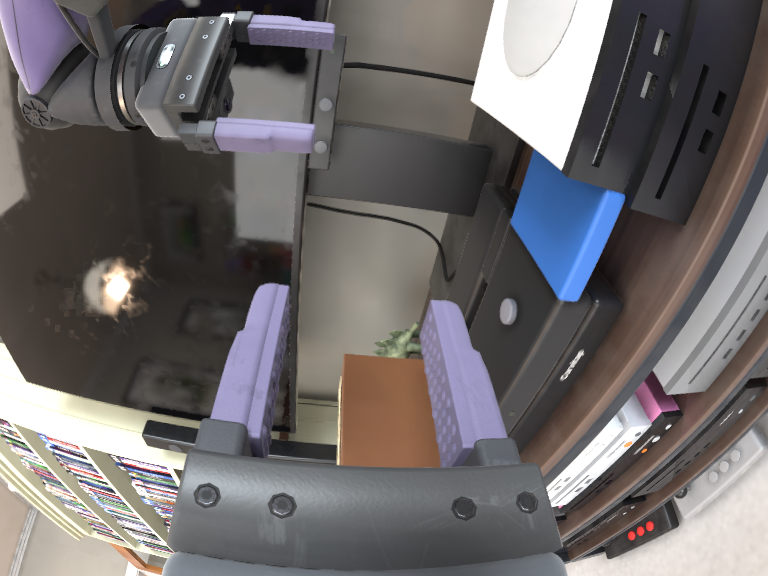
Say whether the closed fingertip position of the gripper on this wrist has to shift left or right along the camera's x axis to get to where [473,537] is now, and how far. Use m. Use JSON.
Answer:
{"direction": "right", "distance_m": 0.024}

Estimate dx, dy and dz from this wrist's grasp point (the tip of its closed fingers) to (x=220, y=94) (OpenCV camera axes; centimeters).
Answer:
(-9.2, -12.7, 7.9)

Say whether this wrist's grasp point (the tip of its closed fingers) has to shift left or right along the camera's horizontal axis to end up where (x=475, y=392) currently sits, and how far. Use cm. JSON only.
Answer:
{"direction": "right", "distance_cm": 3.2}

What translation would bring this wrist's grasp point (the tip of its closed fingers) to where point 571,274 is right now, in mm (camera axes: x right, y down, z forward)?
(118, -16, 82)

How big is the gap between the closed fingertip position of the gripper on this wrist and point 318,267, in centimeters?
68.6

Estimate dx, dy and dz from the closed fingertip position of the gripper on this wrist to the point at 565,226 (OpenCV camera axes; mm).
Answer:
(118, -45, 90)

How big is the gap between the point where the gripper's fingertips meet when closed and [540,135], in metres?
0.16

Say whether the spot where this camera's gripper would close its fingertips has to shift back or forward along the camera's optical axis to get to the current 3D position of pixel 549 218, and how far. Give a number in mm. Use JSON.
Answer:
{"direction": "forward", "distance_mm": 109}

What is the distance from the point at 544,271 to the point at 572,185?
0.06m

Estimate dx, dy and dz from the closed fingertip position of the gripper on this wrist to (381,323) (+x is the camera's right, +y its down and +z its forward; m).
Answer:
(0.003, 0.074, 0.775)

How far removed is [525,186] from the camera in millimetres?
275

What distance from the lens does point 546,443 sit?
0.31 m

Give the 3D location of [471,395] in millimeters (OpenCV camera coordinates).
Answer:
(22, 27, 96)

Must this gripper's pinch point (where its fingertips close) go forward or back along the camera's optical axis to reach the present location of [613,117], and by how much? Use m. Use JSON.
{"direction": "forward", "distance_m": 0.029}

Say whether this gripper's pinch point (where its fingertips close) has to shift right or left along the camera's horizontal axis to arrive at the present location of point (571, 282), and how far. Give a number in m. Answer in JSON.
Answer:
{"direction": "right", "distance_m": 0.119}

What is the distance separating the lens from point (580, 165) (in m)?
0.17

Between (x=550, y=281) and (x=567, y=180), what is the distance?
0.211 feet

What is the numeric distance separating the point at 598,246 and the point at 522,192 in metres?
0.10

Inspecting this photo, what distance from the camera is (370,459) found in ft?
1.31

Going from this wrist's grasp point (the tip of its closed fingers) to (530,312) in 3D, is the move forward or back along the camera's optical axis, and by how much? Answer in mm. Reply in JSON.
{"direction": "forward", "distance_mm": 135}
